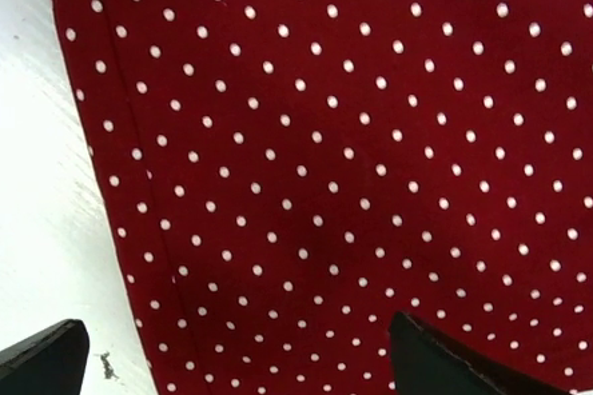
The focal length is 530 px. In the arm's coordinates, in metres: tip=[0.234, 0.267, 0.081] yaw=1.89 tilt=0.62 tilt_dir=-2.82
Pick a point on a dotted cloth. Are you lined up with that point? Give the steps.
Dotted cloth: pixel (346, 130)
Where the gripper would land if it went straight down: (242, 274)
Gap right in the picture: about 0.037 m
Gap up in the picture: about 0.053 m
Picture right, in the arm's axes = (cos(yaw), sin(yaw)) = (cos(1.89), sin(1.89)) = (-0.314, 0.949)
Picture up, in the arm's axes = (-sin(yaw), cos(yaw)) = (-0.949, -0.314)
Move = gap right * picture right + gap up * picture up = 0.037 * (-0.314, 0.949) + 0.053 * (-0.949, -0.314) = (-0.062, 0.018) m
New position = tip + move = (0.234, 0.267) + (-0.062, 0.018) = (0.172, 0.285) m
Distance to move = sqrt((-0.062)^2 + 0.018^2) = 0.065 m
Lined up (within 0.02 m)? 0.065 >= 0.02, so no
